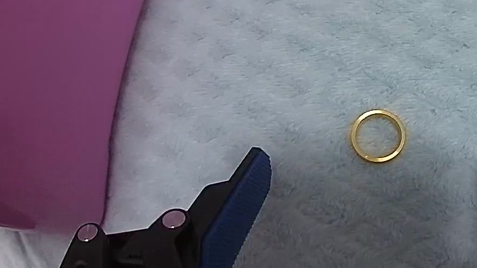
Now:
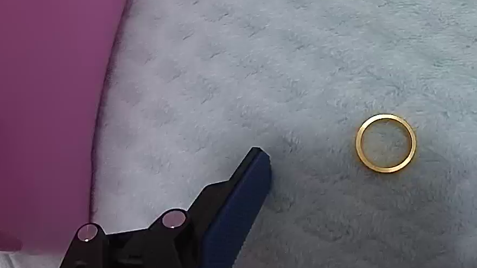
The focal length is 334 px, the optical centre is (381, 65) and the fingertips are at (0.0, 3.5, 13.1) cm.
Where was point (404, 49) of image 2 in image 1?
[398, 52]
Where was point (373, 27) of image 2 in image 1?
[370, 33]
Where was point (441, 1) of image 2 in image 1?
[434, 9]
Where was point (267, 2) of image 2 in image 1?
[274, 9]
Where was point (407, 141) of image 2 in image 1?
[397, 134]
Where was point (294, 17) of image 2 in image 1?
[299, 22]
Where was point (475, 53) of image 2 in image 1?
[463, 56]
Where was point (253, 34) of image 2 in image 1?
[261, 37]
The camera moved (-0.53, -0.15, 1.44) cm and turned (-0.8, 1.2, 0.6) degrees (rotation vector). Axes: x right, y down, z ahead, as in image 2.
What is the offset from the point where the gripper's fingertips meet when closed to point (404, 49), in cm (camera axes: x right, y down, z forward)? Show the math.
In image 1: (398, 52)
Lens distortion: small
Without the rotation = (398, 52) rotated by (0.8, -1.2, -0.6) degrees = (391, 47)
Shift in x = 391 - 404 = -13 px
Pixels from centre = 391 - 381 = 10 px
Depth = (focal length · move right - pixels from centre · move ahead) / shift = (334 · (-0.53) - 10 · 1.44) / (-13) = (-177.02 - 14.4) / (-13) = -191.42 / (-13) = 14.7 cm
Right of the camera = (x - centre x) · depth / focal length = (404 - 381) · 14.7 / 334 = 1.0 cm
Down from the camera = (y - centre y) · depth / focal length = (49 - 65) · 14.7 / 334 = -0.7 cm
From the fingertips = (right, down, depth) - fingertips = (1.0, -0.7, 14.7) - (0.0, 3.5, 13.1) = (1.0, -4.2, 1.6) cm
Between the fingers? no
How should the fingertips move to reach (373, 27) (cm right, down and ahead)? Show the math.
In image 1: (370, 33)
Lens distortion: small
Without the rotation = (370, 33) rotated by (0.8, -1.2, -0.6) degrees = (363, 28)
Shift in x = 363 - 373 = -10 px
Pixels from centre = 363 - 381 = -18 px
Depth = (focal length · move right - pixels from centre · move ahead) / shift = (334 · (-0.53) - (-18) · 1.44) / (-10) = (-177.02 - (-25.92)) / (-10) = -151.1 / (-10) = 15.1 cm
Right of the camera = (x - centre x) · depth / focal length = (373 - 381) · 15.1 / 334 = -0.4 cm
Down from the camera = (y - centre y) · depth / focal length = (27 - 65) · 15.1 / 334 = -1.7 cm
From the fingertips = (right, down, depth) - fingertips = (-0.4, -1.7, 15.1) - (0.0, 3.5, 13.1) = (-0.4, -5.2, 2.0) cm
Between the fingers? no
